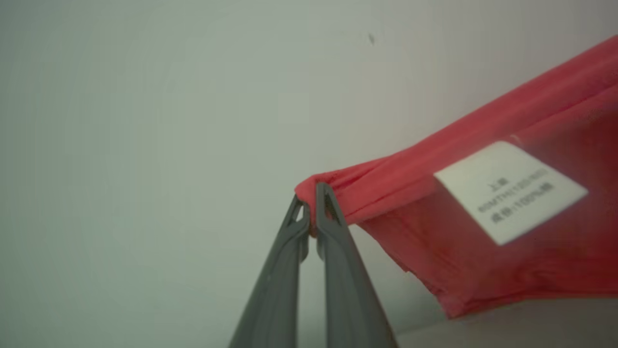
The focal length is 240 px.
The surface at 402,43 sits 23.9 centimetres from the camera.
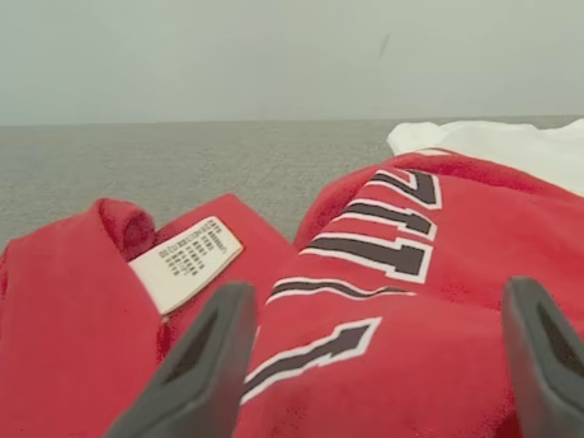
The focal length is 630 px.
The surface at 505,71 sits 51.3 centimetres from the camera.
